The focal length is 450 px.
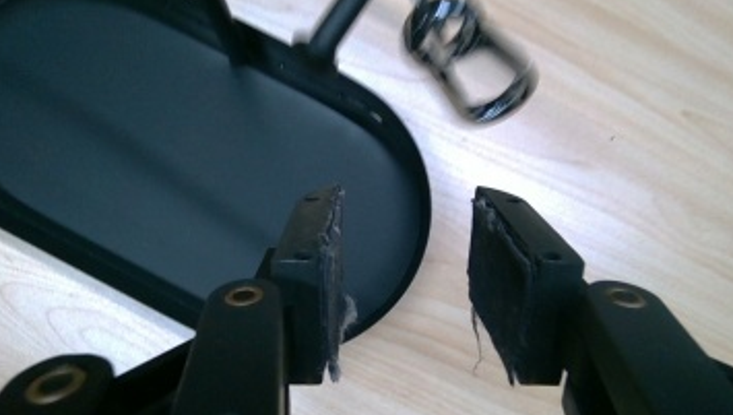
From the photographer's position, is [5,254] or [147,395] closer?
[147,395]

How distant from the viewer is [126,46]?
267 mm

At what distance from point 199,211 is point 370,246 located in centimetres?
10.0

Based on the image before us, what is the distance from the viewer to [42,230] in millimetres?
253

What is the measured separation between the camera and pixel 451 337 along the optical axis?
0.850 feet

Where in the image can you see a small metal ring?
(471, 54)

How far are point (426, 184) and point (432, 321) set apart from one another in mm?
79

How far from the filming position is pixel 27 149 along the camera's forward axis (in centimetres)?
25.8

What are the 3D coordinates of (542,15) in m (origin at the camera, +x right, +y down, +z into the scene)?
(0.114, -0.125, 0.289)

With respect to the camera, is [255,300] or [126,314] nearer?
[255,300]

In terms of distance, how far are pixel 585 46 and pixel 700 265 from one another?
0.16m

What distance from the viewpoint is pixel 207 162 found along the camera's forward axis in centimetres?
26.2

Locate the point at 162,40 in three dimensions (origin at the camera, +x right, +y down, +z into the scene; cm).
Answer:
(-12.2, -10.0, 26.8)

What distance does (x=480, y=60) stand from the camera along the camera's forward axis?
28.2cm

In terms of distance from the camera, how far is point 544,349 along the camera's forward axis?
78 millimetres

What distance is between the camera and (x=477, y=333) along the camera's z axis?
26.0 centimetres

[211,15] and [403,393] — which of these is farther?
[403,393]

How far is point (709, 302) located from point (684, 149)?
0.10m
